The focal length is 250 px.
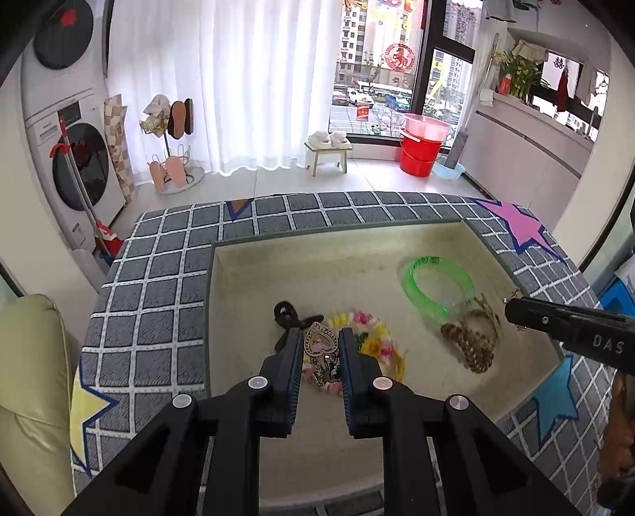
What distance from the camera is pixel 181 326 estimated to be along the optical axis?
18.5cm

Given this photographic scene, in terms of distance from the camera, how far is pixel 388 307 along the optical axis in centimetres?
20.9

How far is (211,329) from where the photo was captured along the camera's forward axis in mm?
158

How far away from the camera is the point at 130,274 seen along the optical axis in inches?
8.62

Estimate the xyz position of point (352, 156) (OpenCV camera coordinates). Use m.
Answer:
(0.273, -0.804, 1.841)

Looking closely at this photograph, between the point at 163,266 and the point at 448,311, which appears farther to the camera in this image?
the point at 163,266

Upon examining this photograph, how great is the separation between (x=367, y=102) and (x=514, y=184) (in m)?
1.241

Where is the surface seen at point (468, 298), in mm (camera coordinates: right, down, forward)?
(144, 37, 205)

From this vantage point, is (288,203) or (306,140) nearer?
(288,203)

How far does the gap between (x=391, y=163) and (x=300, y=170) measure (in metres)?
0.776

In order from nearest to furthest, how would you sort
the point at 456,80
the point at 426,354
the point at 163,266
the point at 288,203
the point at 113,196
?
the point at 426,354
the point at 163,266
the point at 288,203
the point at 113,196
the point at 456,80

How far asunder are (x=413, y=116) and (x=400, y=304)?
1902mm

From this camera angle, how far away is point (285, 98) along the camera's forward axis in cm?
136.8

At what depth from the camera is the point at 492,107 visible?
1289 millimetres

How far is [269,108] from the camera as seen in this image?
1.393m

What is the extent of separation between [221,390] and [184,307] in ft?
0.313

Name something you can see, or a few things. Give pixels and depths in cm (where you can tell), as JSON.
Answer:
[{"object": "silver heart pendant", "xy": [319, 343], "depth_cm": 12.1}, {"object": "beaded flower bracelet", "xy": [375, 339]}, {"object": "cream tray", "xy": [279, 270], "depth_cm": 23.2}, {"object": "black clip", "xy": [285, 313], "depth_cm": 18.1}]

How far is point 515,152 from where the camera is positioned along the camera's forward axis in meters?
1.209
